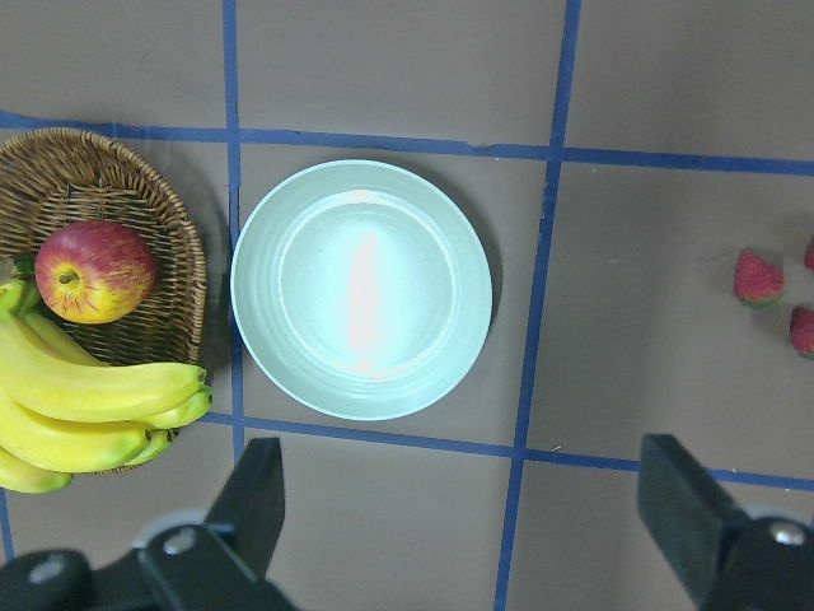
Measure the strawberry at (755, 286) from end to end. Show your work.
Real size ≈ 3.2 cm
Endpoints: (746, 305), (768, 261)
Size in pixels = √((768 − 746)² + (305 − 261)²) = 49 px
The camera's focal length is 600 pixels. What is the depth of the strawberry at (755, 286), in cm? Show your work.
Distance from the camera = focal length × real size / size in pixels = 600 × 3.2 / 49 = 39.2 cm
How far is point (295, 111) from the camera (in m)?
0.435
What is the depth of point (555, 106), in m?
0.412
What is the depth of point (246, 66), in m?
0.431
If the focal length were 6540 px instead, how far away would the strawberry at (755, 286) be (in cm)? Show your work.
Distance from the camera = focal length × real size / size in pixels = 6540 × 3.2 / 49 = 427.1 cm
